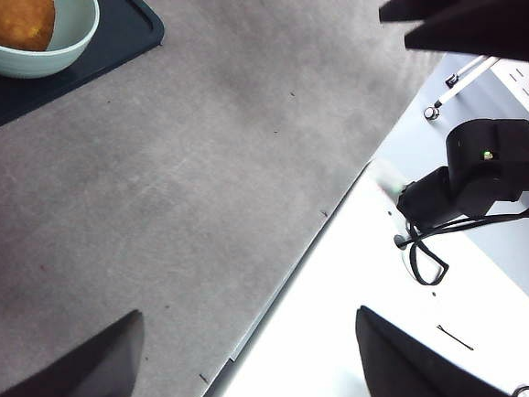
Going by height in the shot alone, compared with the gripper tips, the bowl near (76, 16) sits higher.
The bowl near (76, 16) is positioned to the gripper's left.
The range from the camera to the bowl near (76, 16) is 35 centimetres.
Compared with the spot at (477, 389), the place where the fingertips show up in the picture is higher.
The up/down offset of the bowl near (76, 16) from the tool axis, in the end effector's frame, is 11 centimetres up.
